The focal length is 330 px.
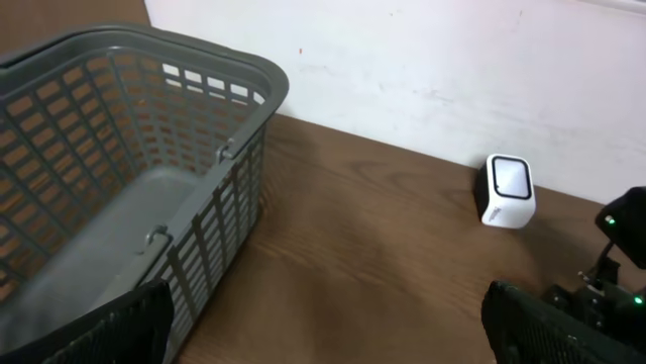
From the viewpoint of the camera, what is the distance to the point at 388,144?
0.753 meters

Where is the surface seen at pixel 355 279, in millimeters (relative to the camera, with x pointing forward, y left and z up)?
(527, -48, -156)

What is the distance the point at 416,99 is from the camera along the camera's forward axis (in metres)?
0.660

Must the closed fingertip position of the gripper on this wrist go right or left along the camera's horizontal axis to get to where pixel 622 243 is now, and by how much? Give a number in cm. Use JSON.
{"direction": "right", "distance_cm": 29.0}

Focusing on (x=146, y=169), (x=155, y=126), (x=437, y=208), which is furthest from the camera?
(x=437, y=208)

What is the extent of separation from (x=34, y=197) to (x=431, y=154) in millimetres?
697

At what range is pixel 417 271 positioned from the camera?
54.9cm

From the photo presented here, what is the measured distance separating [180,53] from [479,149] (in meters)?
0.593

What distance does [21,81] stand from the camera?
1.181 ft

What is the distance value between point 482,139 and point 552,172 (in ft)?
0.545

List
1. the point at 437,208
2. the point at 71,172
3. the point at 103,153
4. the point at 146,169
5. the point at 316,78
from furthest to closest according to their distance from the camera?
the point at 316,78 → the point at 437,208 → the point at 146,169 → the point at 103,153 → the point at 71,172

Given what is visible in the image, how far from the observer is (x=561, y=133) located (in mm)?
619

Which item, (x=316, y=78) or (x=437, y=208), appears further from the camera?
(x=316, y=78)

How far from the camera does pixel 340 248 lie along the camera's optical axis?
1.846 ft

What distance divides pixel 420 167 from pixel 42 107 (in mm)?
639

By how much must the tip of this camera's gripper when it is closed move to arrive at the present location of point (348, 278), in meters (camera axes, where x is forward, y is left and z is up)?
(0.432, -0.038, -0.120)

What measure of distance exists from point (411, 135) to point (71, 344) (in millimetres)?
719

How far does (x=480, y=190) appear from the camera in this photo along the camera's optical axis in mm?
647

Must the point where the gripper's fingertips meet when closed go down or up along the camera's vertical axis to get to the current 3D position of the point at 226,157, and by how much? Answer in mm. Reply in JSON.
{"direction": "up", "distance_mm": 57}

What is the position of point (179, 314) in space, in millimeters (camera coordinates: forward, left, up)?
(349, 157, -141)

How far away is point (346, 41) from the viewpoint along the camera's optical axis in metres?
0.623

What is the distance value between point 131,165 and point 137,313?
0.549m

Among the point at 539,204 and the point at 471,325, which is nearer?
the point at 471,325

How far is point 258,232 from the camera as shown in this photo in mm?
565

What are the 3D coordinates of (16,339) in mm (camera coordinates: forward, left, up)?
(405, 385, -194)

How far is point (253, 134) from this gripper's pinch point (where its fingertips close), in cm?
25.0

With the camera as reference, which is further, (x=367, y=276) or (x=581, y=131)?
(x=581, y=131)
